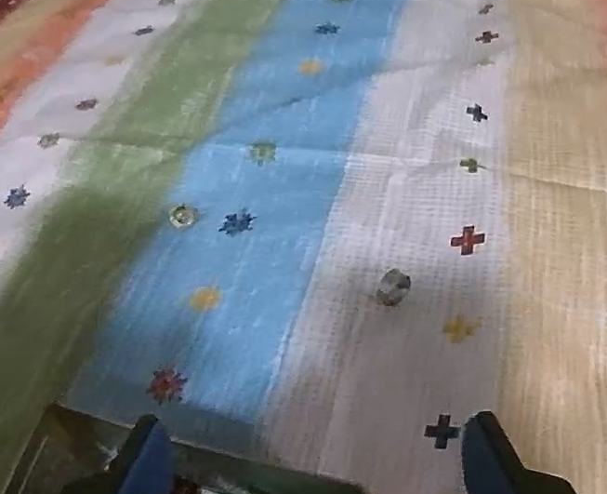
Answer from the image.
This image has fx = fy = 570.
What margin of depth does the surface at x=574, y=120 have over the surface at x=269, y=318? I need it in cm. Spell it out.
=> Seven centimetres
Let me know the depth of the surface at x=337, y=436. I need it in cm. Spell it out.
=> Twenty-six centimetres
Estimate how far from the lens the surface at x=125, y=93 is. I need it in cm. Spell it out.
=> Forty-seven centimetres
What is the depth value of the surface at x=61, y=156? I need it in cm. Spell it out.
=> Forty-three centimetres
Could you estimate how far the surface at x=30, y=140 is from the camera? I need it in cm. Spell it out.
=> Forty-five centimetres
